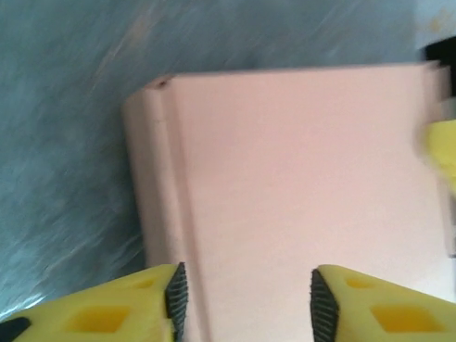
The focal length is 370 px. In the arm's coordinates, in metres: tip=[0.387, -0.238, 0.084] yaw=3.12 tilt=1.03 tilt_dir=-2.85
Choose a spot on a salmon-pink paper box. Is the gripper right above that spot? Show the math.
Salmon-pink paper box: at (304, 202)
Where the gripper would land: (78, 222)
Error right in the picture: about 0.056 m
Error up in the picture: about 0.003 m
Picture right, in the arm's axes = (cos(yaw), sin(yaw)) = (cos(3.12), sin(3.12)) = (-1.000, 0.022)
Picture up, in the arm's axes = (-sin(yaw), cos(yaw)) = (-0.022, -1.000)
Move = error right * picture right + error up * picture up = 0.056 * (-1.000, 0.022) + 0.003 * (-0.022, -1.000) = (-0.056, -0.002) m
Goal = tip + move = (0.387, -0.238) + (-0.056, -0.002) = (0.331, -0.240) m
Distance to move = sqrt((-0.056)^2 + (-0.002)^2) = 0.056 m
Lined up (within 0.02 m)? 0.056 >= 0.02, so no
